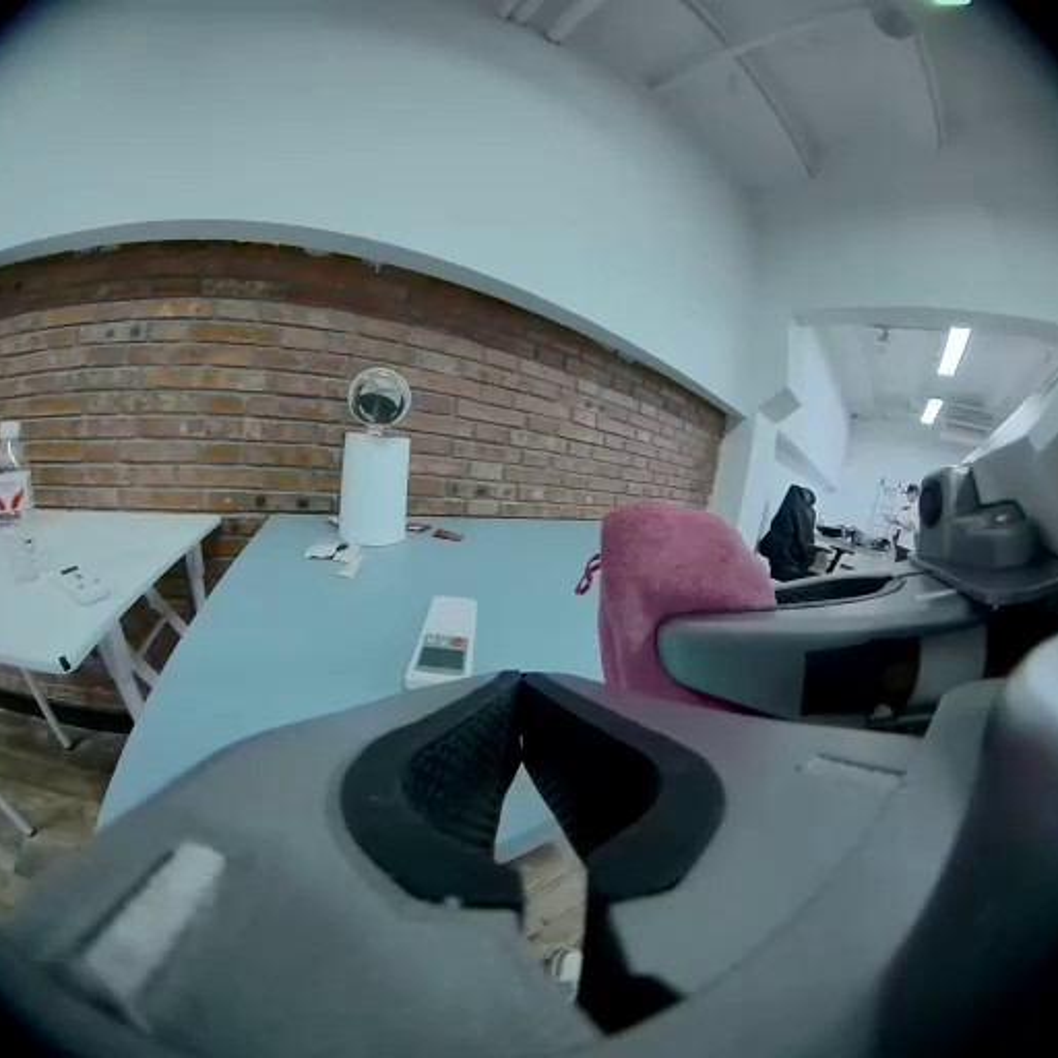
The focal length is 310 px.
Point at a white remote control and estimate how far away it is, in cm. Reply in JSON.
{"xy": [443, 651], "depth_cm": 27.1}
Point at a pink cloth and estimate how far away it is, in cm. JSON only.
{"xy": [668, 561], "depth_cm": 11.7}
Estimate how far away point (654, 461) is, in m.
1.334
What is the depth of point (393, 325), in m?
0.705
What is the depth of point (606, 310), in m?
0.862
